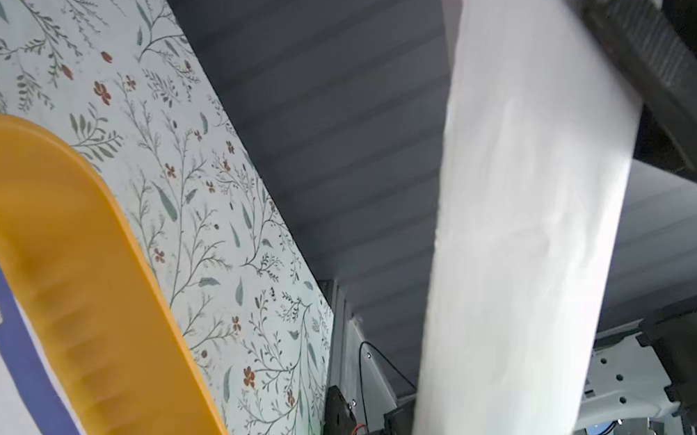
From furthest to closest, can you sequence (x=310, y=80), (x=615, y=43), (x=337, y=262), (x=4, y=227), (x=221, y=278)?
(x=337, y=262) → (x=310, y=80) → (x=221, y=278) → (x=4, y=227) → (x=615, y=43)

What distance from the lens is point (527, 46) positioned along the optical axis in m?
0.105

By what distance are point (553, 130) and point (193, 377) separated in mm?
208

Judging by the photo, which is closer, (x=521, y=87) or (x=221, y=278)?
(x=521, y=87)

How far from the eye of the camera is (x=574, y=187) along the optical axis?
11.9cm

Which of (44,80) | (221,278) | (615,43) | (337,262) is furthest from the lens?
(337,262)

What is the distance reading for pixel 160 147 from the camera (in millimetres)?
412

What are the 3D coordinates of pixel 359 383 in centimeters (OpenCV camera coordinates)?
(1.7, 23.2, 69.1)

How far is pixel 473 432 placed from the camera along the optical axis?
12.1cm

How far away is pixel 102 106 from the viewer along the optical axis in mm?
356

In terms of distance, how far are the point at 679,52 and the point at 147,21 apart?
47.6cm

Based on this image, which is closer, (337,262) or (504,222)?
(504,222)

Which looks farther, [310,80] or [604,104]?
[310,80]

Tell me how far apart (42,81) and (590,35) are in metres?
0.323

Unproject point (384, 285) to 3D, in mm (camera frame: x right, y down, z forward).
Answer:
(60, 107, 773)

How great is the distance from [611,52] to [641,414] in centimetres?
41.3

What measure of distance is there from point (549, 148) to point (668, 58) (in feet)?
0.102

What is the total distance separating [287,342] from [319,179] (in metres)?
0.261

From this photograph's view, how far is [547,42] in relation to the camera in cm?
10.6

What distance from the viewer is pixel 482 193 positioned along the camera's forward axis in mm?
109

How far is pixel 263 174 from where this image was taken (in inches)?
27.51

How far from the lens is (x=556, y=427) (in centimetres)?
13.8

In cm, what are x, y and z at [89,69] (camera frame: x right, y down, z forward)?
(-19.4, -10.3, 35.6)
